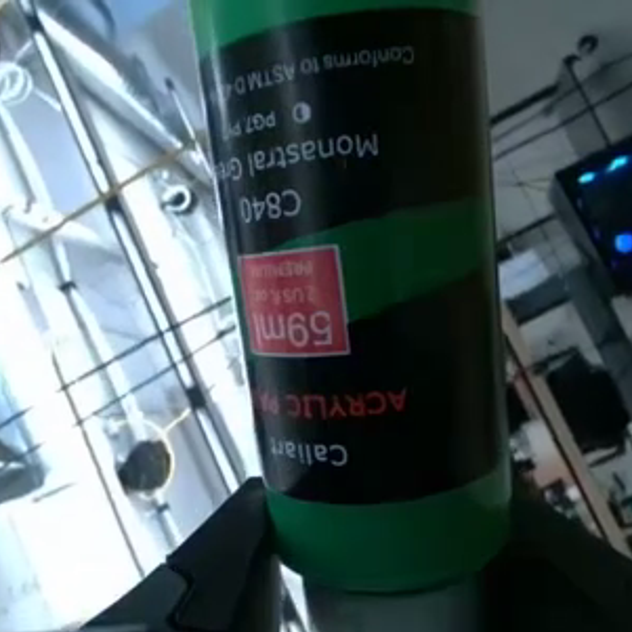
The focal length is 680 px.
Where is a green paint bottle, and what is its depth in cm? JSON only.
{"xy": [343, 80], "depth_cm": 6.8}
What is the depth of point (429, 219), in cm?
7.2
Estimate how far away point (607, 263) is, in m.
2.74
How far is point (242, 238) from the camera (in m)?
0.08
